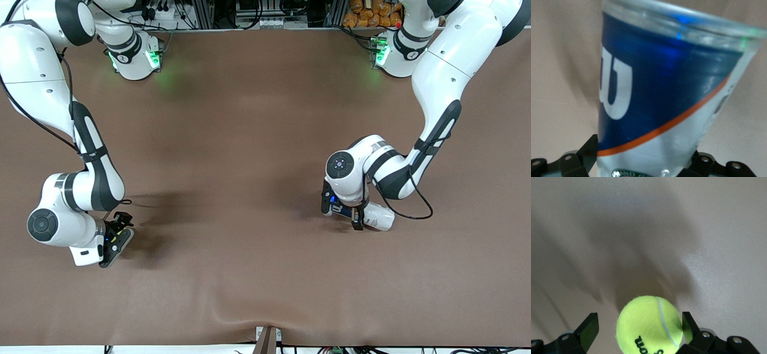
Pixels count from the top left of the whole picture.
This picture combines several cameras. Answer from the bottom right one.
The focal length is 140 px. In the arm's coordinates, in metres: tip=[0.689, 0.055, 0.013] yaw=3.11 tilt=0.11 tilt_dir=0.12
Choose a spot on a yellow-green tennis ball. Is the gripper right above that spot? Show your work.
Yellow-green tennis ball: pixel (649, 324)
Spot straight below the gripper: (640, 317)
Error right in the image ≈ 0.016 m
Error up in the image ≈ 0.015 m (as if seen from straight overhead; perspective puts the point's pixel below the landing spot)
Image right, in the arm's axes = (cos(yaw), sin(yaw)) = (cos(3.11), sin(3.11)) = (-1.000, 0.032)
Image up, in the arm's axes = (-sin(yaw), cos(yaw)) = (-0.032, -1.000)
Move = error right × image right + error up × image up = 0.016 × (-1.000, 0.032) + 0.015 × (-0.032, -1.000) = (-0.016, -0.014) m
New position = tip + move = (0.689, 0.055) + (-0.016, -0.014) = (0.673, 0.041) m
Distance to move = √((-0.016)² + (-0.014)²) = 0.021 m
Lined up (within 0.02 m)? 0.021 ≥ 0.02, so no
